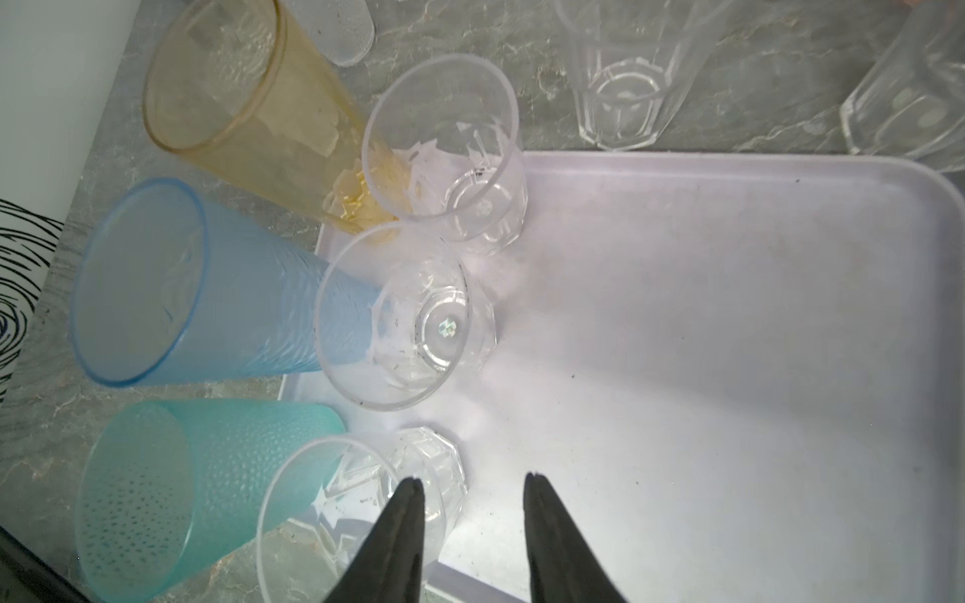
What advance is still needed to bring the fingertips level with the tray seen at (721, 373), in cm? Just the number. 8.8
Compared with the jaws, is the tray on the left or the right? right
